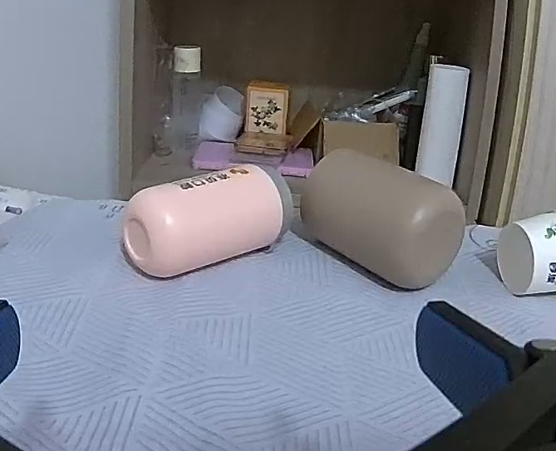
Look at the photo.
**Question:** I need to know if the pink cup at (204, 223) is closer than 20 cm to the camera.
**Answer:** No.

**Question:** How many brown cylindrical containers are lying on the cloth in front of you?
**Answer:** Just one.

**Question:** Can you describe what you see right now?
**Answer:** I see a pink bottle-like container, a brown one and part of a white cup lying on a pale patterned cloth, with a wooden shelf of assorted items behind them.

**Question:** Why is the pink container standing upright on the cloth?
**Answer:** It isn't upright; the pink container is lying on its side.

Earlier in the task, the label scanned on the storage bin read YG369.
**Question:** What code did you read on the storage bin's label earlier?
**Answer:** The storage bin's label read YG369.

